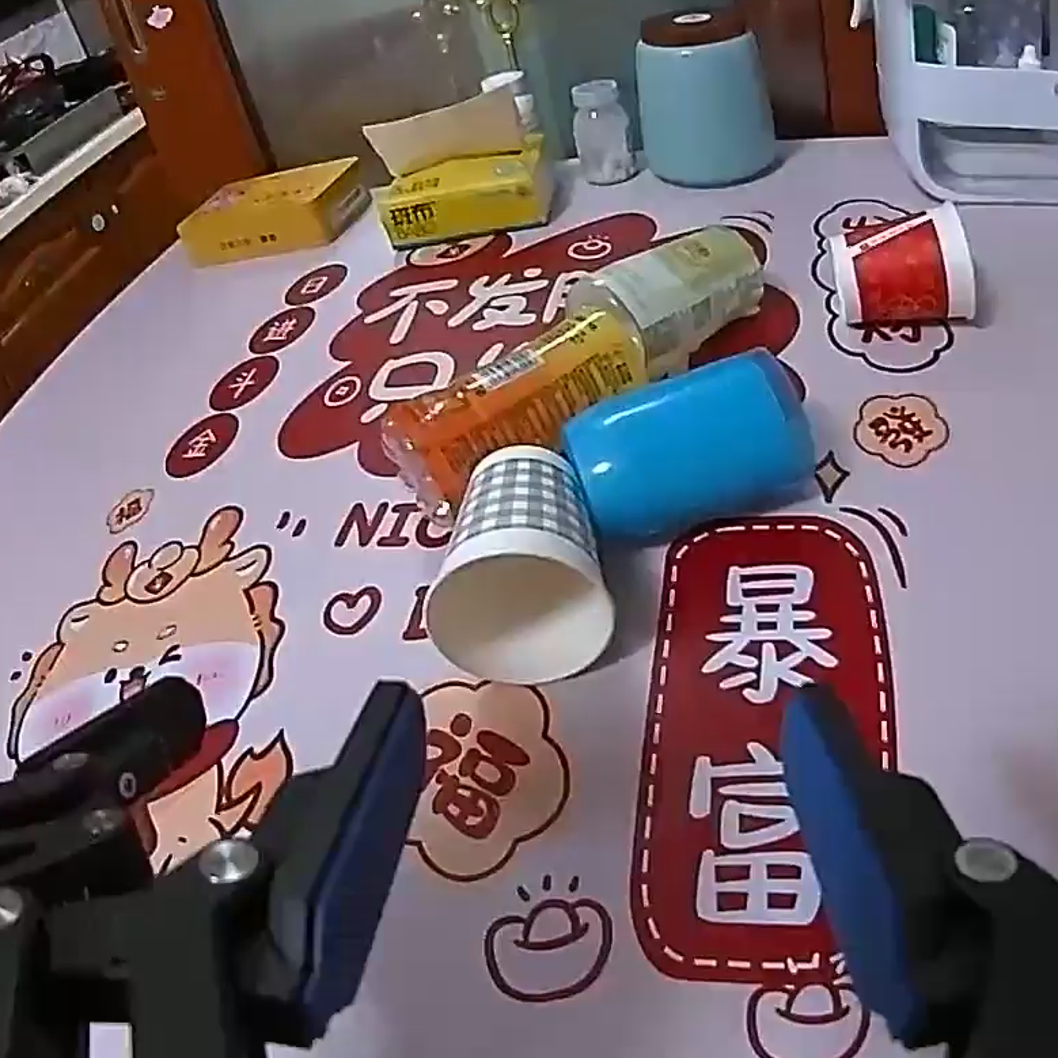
Sweeping your eyes left to right across the picture, which one do you see second, the blue cup seen at <717, 439> or the red paper cup seen at <898, 273>?
The red paper cup.
To help a person at the camera spot the red paper cup seen at <898, 273>, should I tell them it's left or right of the blue cup seen at <717, 439>?
Right.
A horizontal line sweeps up the photo from the bottom edge. Which of the blue cup seen at <717, 439> or the red paper cup seen at <898, 273> does it touch first?
The blue cup.
In a selfie-style mirrored version of this photo, is the tissue box seen at <302, 207> on the right side?
Yes.
